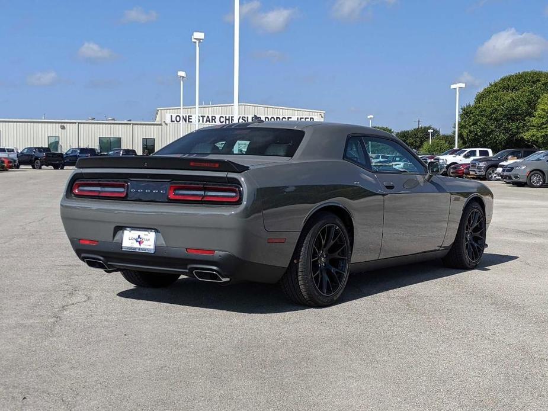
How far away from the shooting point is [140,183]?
17.8 feet

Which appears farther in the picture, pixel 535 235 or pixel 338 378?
pixel 535 235

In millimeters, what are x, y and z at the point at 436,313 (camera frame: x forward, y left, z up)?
(5648, -1222, -814)

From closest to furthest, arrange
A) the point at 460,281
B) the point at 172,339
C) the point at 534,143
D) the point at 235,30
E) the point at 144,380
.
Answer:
the point at 144,380
the point at 172,339
the point at 460,281
the point at 235,30
the point at 534,143

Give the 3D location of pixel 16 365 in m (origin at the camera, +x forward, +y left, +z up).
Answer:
(4.11, 1.41, -0.88)

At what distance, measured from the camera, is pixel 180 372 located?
403 centimetres

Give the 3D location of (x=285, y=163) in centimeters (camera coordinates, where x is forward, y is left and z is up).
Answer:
(552, -8, 31)

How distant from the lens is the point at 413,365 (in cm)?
425

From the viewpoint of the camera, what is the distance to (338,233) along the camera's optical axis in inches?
230

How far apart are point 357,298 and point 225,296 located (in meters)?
1.09

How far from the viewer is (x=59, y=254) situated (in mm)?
8484

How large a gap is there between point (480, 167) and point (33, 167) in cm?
3199

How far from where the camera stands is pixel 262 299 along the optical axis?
6.03 meters

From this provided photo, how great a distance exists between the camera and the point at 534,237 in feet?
36.4

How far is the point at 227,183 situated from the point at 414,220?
238 cm

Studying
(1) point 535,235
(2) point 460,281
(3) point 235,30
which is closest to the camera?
(2) point 460,281

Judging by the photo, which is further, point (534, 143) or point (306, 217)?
point (534, 143)

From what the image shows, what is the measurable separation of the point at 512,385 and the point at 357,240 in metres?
2.33

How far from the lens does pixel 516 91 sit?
71.3 metres

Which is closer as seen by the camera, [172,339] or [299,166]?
[172,339]

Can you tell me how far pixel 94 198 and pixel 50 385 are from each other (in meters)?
2.11

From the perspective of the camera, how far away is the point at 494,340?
16.0 ft

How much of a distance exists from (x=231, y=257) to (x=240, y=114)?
70.8 metres
